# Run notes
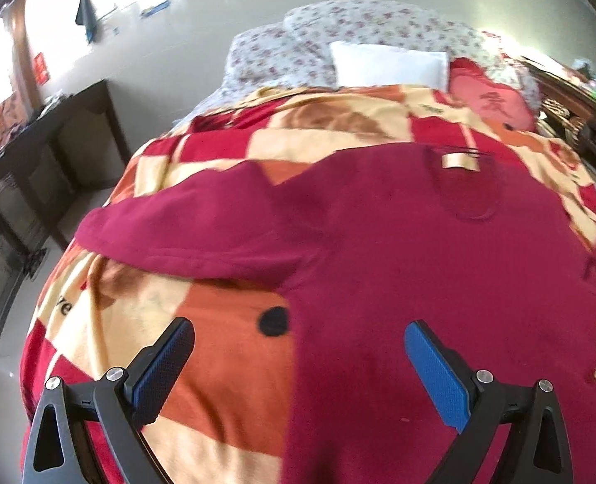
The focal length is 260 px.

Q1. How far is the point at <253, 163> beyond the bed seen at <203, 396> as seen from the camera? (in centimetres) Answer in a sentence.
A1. How much farther the point at <253, 163> is than the bed seen at <203, 396> from the camera: 9.4 cm.

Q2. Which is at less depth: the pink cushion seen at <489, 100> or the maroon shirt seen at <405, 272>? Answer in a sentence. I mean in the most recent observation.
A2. In the comparison between the pink cushion seen at <489, 100> and the maroon shirt seen at <405, 272>, the closer to the camera is the maroon shirt.

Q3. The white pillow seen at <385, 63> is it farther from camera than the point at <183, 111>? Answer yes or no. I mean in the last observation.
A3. no

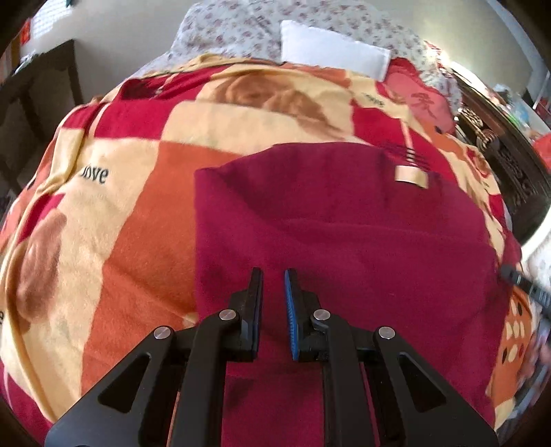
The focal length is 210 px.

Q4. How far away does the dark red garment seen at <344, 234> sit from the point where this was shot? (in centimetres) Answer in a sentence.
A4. The dark red garment seen at <344, 234> appears at a camera distance of 17.0 cm.

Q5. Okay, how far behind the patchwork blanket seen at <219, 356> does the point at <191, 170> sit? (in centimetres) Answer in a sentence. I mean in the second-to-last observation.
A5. Subtracting the depth of the patchwork blanket seen at <219, 356> from that of the point at <191, 170> gives 15.4 cm.

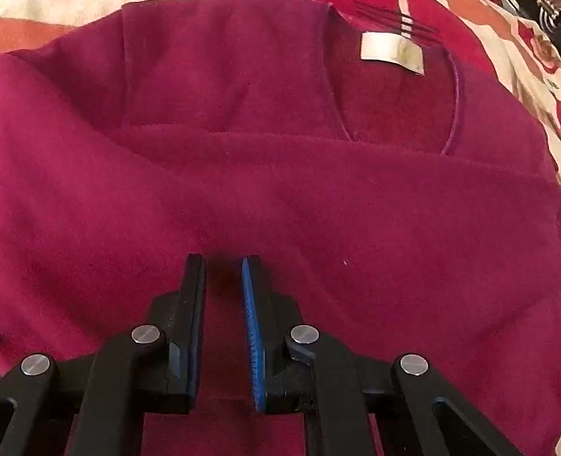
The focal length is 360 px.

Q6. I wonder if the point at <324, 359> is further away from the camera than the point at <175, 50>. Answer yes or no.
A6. no

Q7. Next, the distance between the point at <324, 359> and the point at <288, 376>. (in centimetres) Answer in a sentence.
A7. The segment joining the point at <324, 359> and the point at <288, 376> has a length of 0.9 cm.

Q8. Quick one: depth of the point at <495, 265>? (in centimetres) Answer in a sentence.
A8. From the lens, the point at <495, 265> is about 18.4 cm away.

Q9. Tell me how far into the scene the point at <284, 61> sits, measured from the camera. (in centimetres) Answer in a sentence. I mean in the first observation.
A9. Looking through the camera, the point at <284, 61> is about 74.6 cm away.

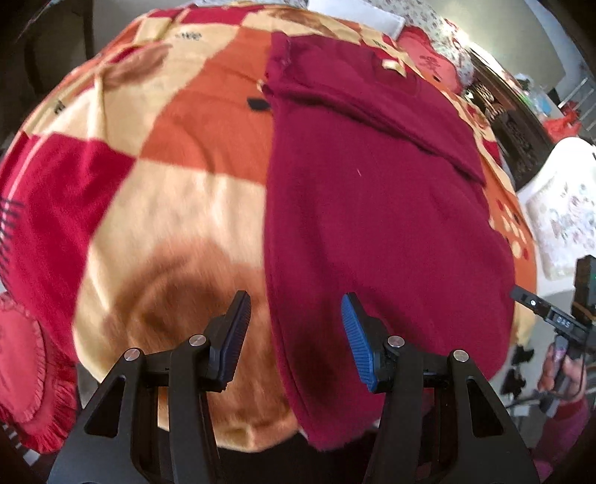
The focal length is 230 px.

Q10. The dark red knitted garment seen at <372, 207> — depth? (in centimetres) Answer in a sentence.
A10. Judging by eye, the dark red knitted garment seen at <372, 207> is 19.0 cm from the camera.

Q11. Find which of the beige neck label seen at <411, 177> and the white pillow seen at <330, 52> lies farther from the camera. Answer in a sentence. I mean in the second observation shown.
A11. Between the beige neck label seen at <411, 177> and the white pillow seen at <330, 52>, the greater distance from the camera belongs to the white pillow.

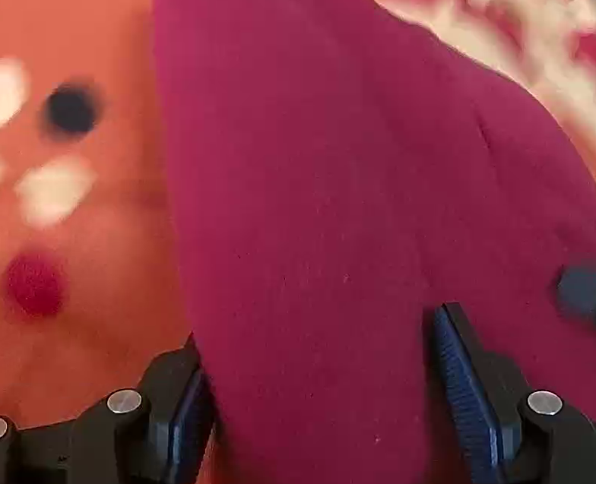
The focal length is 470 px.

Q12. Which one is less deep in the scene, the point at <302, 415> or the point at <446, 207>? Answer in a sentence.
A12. Between the point at <302, 415> and the point at <446, 207>, the one closer to the camera is the point at <302, 415>.

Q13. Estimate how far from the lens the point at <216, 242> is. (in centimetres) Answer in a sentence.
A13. The camera sees the point at <216, 242> at a depth of 10.2 cm.

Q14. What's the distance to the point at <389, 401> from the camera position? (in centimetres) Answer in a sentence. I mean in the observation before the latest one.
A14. Judging by eye, the point at <389, 401> is 5.1 cm from the camera.

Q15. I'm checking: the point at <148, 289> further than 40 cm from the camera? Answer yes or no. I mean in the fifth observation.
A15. no

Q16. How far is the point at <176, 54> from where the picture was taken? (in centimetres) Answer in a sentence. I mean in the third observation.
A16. Looking through the camera, the point at <176, 54> is about 15.8 cm away.

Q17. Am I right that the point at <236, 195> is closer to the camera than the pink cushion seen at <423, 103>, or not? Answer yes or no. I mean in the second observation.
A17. yes

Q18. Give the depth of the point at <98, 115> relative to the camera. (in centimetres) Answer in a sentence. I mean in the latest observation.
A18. The picture puts the point at <98, 115> at a depth of 20.5 cm.

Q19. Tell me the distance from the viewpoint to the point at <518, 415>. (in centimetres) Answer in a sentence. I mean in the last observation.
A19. Along the camera's viewing axis, the point at <518, 415> is 7.4 cm out.

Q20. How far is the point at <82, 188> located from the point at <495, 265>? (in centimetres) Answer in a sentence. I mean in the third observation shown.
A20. Going straight from the point at <82, 188> to the point at <495, 265> covers 21.5 cm.

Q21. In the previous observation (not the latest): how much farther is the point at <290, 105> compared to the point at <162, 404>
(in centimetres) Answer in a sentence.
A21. The front-to-back separation from the point at <162, 404> back to the point at <290, 105> is 11.6 cm.

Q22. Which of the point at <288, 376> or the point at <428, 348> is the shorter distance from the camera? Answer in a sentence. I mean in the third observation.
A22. In the depth comparison of the point at <288, 376> and the point at <428, 348>, the closer one is the point at <288, 376>.

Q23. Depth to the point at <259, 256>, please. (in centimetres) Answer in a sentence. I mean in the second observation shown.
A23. The point at <259, 256> lies at roughly 13.8 cm from the camera.

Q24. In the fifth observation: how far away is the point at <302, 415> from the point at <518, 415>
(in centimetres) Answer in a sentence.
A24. The 3D distance between the point at <518, 415> and the point at <302, 415> comes to 4.2 cm.

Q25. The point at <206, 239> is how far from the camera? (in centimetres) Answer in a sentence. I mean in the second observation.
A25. The point at <206, 239> lies at roughly 14.5 cm from the camera.

